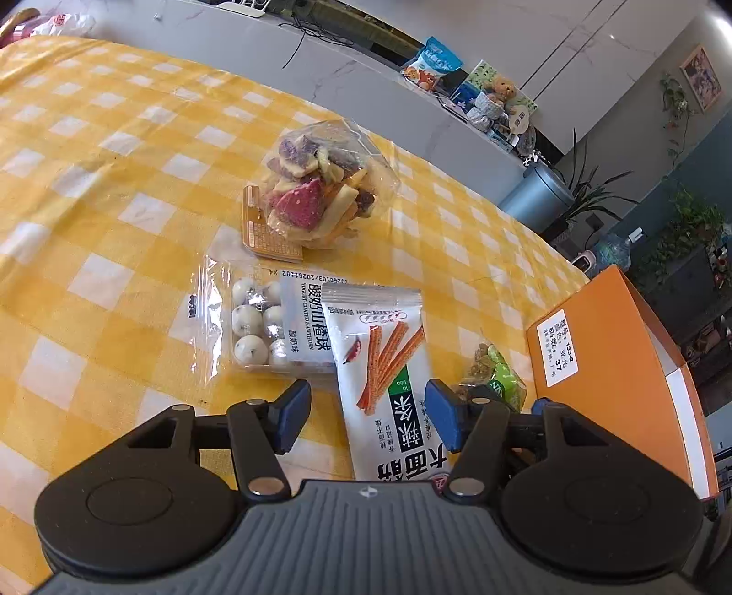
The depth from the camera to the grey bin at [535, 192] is 132.7 cm.
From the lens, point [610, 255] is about 184.5 cm away.
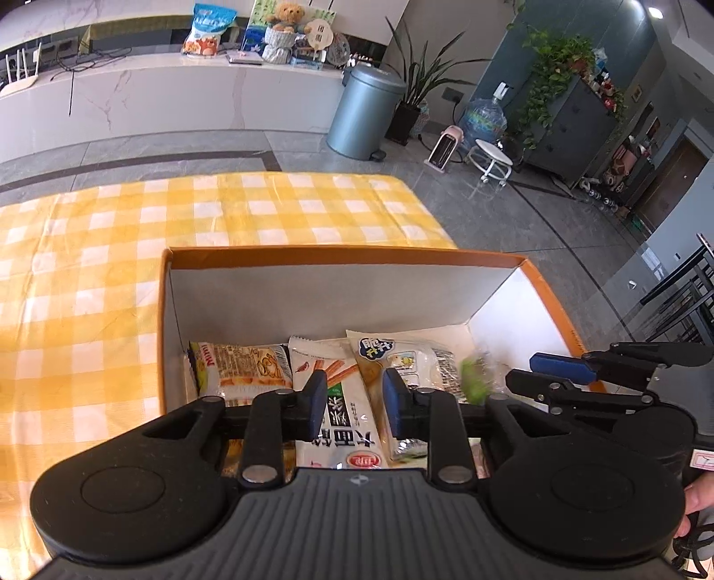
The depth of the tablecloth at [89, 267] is 23.6 cm.
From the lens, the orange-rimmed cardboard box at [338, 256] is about 19.8 cm away.
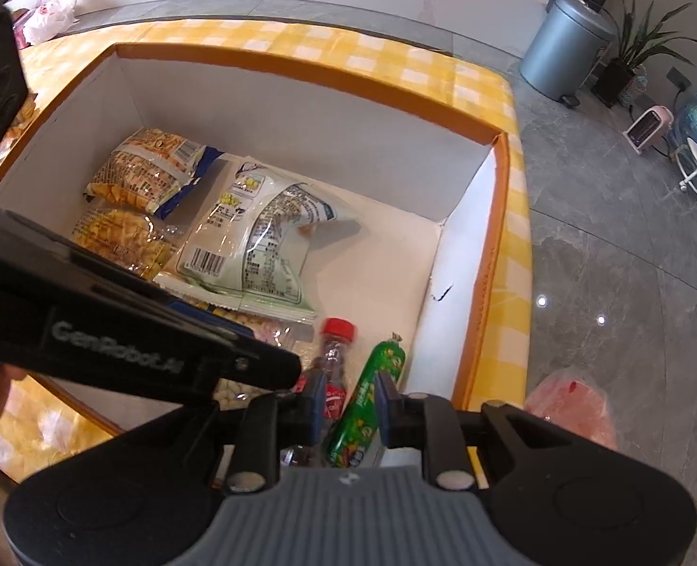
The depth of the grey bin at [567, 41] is 82.9 cm.
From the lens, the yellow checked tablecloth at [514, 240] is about 28.9 cm away.
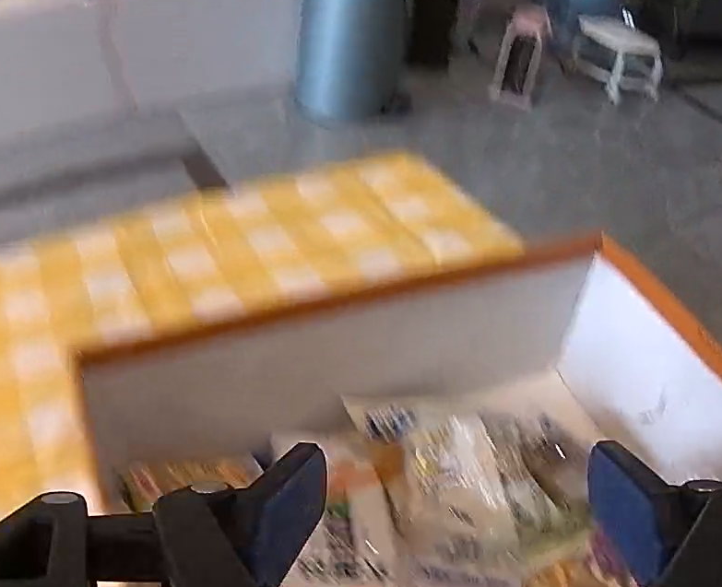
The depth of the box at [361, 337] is 33.5 cm.
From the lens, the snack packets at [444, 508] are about 30.4 cm away.
